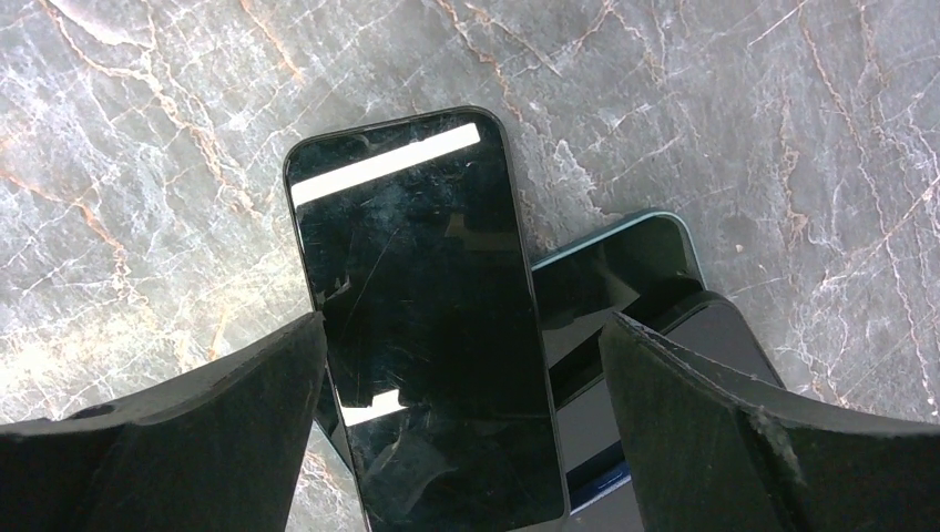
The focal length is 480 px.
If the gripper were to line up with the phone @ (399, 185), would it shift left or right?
left

